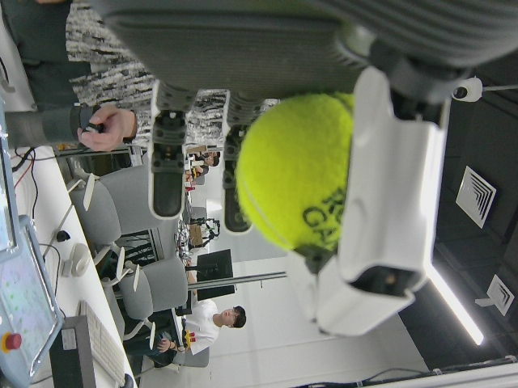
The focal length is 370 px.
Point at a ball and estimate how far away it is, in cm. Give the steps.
Location: (292, 169)
Opposite edges: (283, 247), (300, 95)
Size in the image = sqrt((300 - 283)^2 + (247 - 95)^2) = 153 px
Real size: about 4.1 cm
Distance from the camera = focal length * real size / size in the image = 370 * 4.1 / 153 = 9.9 cm
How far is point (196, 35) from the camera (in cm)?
8.0
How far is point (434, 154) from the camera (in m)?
0.068
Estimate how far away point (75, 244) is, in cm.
117.8
